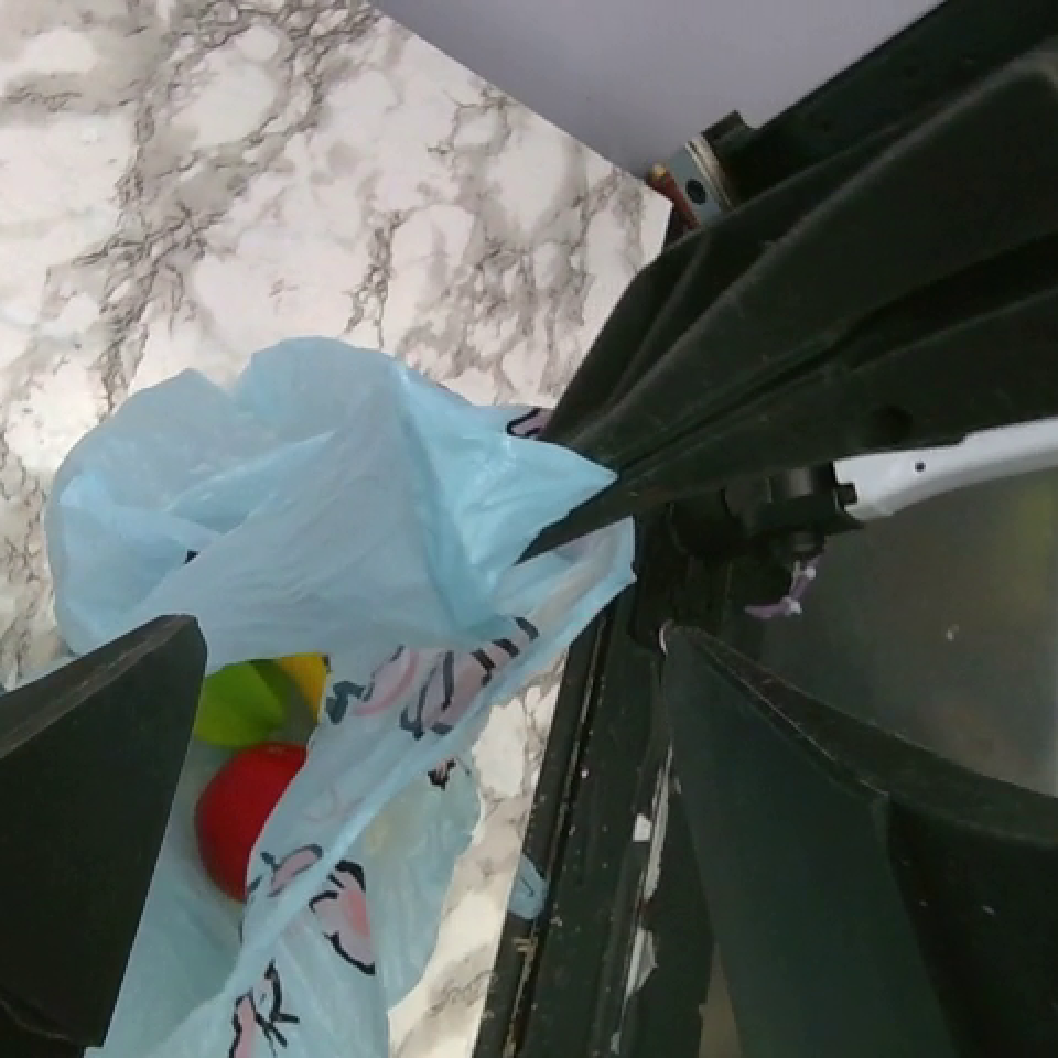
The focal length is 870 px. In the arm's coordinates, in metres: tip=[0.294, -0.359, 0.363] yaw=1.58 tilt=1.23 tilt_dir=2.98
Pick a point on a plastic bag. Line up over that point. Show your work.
Plastic bag: at (333, 508)
Where the gripper would land: (423, 648)
Offset right in the image ≈ -0.015 m
Offset up in the image ≈ 0.026 m
Image right, in the arm's axes = (cos(yaw), sin(yaw)) = (cos(1.58), sin(1.58)) = (-0.009, 1.000)
Image up, in the arm's axes = (-sin(yaw), cos(yaw)) = (-1.000, -0.009)
Move = offset right × image right + offset up × image up = -0.015 × (-0.009, 1.000) + 0.026 × (-1.000, -0.009) = (-0.026, -0.015) m
New position = tip + move = (0.294, -0.359) + (-0.026, -0.015) = (0.268, -0.374) m
Length of the move = √((-0.026)² + (-0.015)²) = 0.030 m
Lined up to begin with (within 0.02 m)? 0.030 ≥ 0.02, so no
